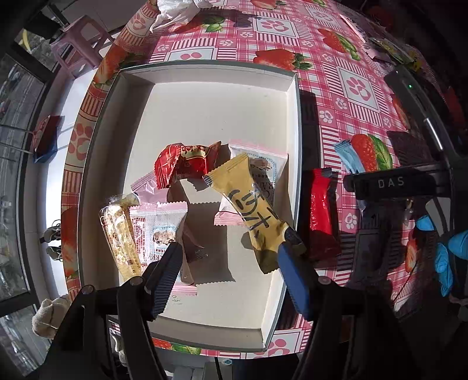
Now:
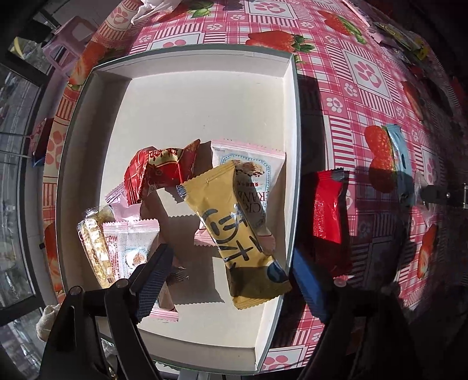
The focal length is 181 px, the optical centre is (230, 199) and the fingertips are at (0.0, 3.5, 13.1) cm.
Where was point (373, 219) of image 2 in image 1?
[359, 213]
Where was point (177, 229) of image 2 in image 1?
[197, 214]
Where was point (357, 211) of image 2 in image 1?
[344, 205]
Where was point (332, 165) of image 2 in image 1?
[322, 166]
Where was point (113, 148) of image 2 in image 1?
[138, 144]
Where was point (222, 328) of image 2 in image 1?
[233, 308]
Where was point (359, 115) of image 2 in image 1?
[347, 125]
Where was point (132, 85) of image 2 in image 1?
[156, 90]
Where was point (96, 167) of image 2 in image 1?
[121, 160]
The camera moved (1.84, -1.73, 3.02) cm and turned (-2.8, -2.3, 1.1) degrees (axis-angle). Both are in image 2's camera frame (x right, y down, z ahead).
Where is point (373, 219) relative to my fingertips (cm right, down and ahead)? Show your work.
Match in image 1: (359, 213)
Lens distortion: too large to triangulate
Depth by eye ≈ 13.6 cm
Right of the camera ≈ 14.0 cm
Down from the camera ≈ 2.0 cm
From the fingertips = (right, down, depth) − fingertips = (14.0, 2.0, 13.6) − (0.0, 3.5, 13.1) = (14.0, -1.5, 0.5) cm
Between the fingers? no
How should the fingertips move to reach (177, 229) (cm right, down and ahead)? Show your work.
Match in image 1: (197, 214)
Lens distortion: small
Without the rotation = (197, 214) rotated by (2.8, 2.3, -1.1) degrees = (205, 206)
Shift in x = 205 − 177 = 28 px
Pixels from centre = 205 − 230 = -25 px
Depth = (focal length × move right − pixels from centre × move ahead) / shift = (181 × 1.84 − (-25) × 3.02) / 28 = (333.04 − (-75.5)) / 28 = 408.54 / 28 = 14.6 cm
Right of the camera ≈ -4.5 cm
Down from the camera ≈ 2.6 cm
From the fingertips = (right, down, depth) − fingertips = (-4.5, 2.6, 14.6) − (0.0, 3.5, 13.1) = (-4.5, -0.9, 1.5) cm
Between the fingers? no
